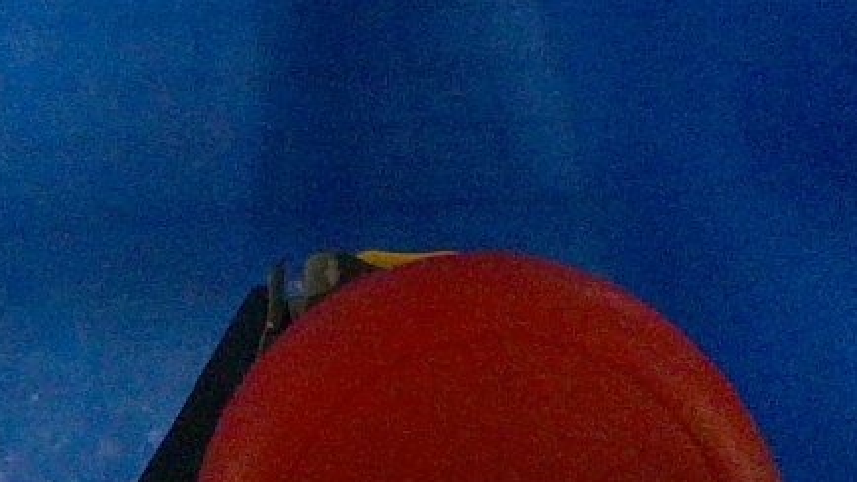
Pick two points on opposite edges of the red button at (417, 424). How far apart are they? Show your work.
Actual span: about 4.3 cm
Edges: (220, 424), (755, 424)
Apparent span = 755 - 220 = 535 px
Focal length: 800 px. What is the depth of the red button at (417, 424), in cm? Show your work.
Depth = focal length * actual span / apparent span = 800 * 4.3 / 535 = 6.4 cm
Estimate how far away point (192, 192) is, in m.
0.316
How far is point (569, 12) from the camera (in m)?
0.331
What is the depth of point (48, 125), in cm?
33.0
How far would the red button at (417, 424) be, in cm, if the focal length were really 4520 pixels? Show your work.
Depth = focal length * actual span / apparent span = 4520 * 4.3 / 535 = 36.3 cm
